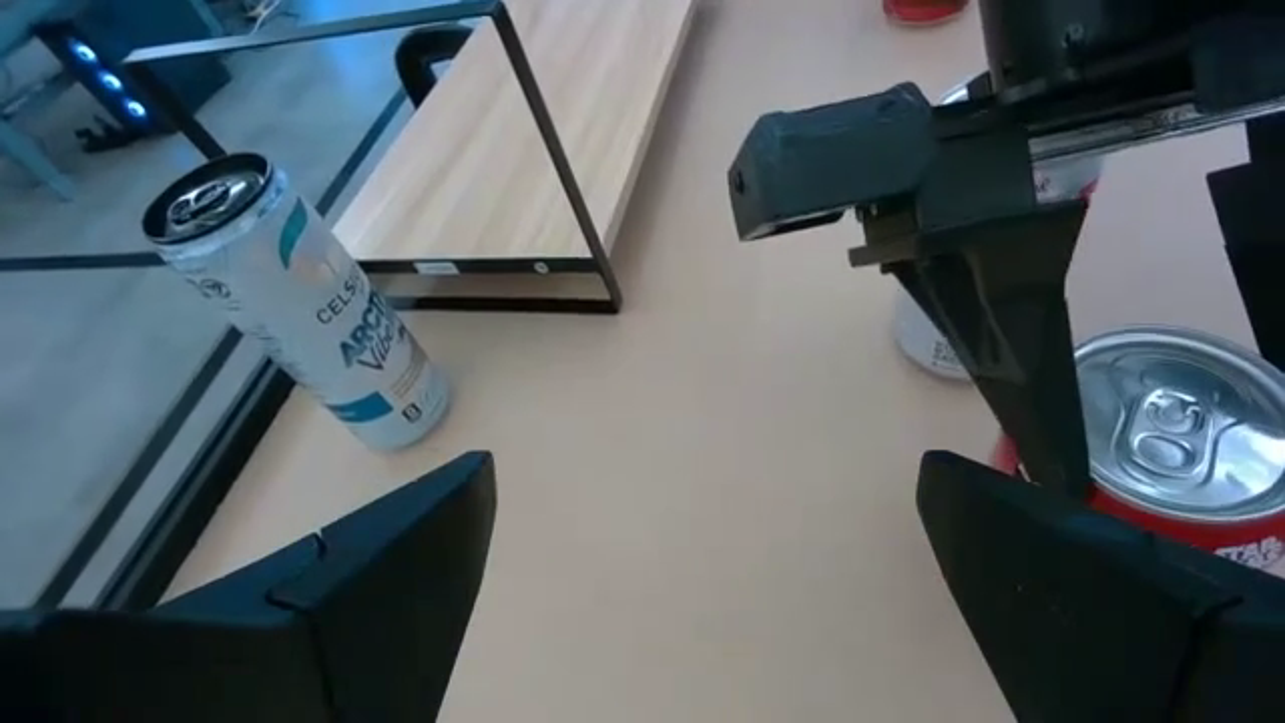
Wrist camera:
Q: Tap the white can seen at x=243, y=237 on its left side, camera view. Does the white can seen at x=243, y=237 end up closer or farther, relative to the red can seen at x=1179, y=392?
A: closer
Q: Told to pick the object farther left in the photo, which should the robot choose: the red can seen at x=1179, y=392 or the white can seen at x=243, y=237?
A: the white can
